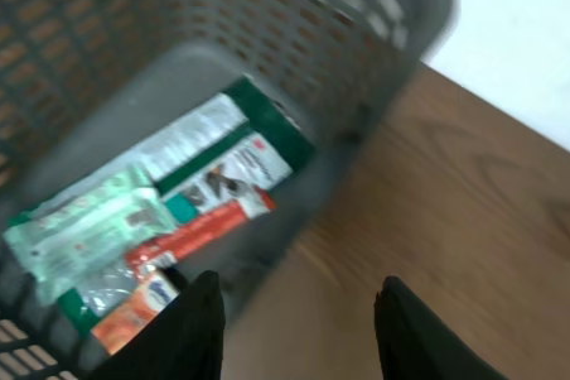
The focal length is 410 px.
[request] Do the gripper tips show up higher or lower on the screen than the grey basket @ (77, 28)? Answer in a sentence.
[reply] The gripper tips are lower in the picture.
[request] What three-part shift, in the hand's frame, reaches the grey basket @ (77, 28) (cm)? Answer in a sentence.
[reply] Shift 20.8 centimetres left, 1.0 centimetres up and 31.6 centimetres forward.
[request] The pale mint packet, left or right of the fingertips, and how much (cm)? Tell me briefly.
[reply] 21.8 centimetres left or so.
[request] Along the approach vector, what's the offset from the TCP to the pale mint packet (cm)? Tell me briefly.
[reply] Still 23.1 centimetres.
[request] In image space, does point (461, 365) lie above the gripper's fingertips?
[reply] No.
